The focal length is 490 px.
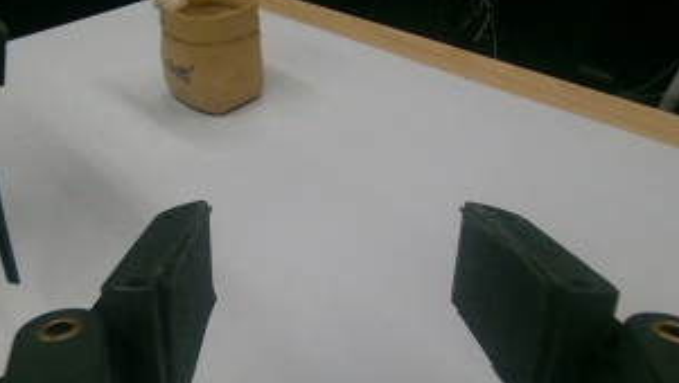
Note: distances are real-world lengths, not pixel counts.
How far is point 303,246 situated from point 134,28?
15.15 inches

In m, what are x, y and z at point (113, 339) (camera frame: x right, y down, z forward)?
(-0.032, 0.021, 0.066)

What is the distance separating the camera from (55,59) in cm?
45.6

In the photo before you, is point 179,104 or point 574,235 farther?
point 179,104

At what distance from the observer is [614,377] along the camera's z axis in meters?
0.069

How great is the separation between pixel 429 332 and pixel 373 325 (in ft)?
0.085

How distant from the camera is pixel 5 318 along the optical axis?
222mm

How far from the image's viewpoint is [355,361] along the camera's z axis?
8.47 inches

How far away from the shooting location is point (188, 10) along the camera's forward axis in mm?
385

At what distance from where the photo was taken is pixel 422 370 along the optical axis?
0.213 meters

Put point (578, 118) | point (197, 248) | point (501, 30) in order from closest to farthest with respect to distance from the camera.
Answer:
point (197, 248)
point (578, 118)
point (501, 30)

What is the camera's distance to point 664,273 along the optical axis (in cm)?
26.5

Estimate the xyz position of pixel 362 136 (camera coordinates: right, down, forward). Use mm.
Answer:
(15, -40, 366)

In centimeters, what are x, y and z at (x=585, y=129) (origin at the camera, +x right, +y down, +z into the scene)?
(17.8, -4.4, 37.9)

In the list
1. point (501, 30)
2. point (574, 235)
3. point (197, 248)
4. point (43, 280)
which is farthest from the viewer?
point (501, 30)

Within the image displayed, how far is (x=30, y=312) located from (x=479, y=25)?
1957 millimetres

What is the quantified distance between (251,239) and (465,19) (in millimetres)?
1873

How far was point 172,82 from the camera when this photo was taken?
0.384 meters

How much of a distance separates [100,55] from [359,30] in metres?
0.287

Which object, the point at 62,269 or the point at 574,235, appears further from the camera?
the point at 574,235

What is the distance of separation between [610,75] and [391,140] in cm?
179.4

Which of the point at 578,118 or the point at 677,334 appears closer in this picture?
the point at 677,334

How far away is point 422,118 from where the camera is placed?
0.388m
